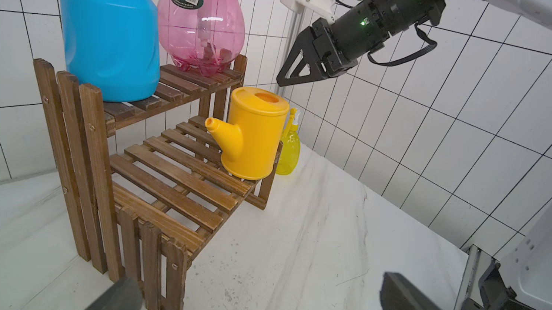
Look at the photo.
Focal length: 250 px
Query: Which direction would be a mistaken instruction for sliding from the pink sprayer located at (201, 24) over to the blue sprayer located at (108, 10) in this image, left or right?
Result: right
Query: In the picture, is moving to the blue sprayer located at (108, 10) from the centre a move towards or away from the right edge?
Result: away from
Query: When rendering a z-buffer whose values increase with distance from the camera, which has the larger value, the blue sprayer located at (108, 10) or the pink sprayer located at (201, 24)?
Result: the pink sprayer
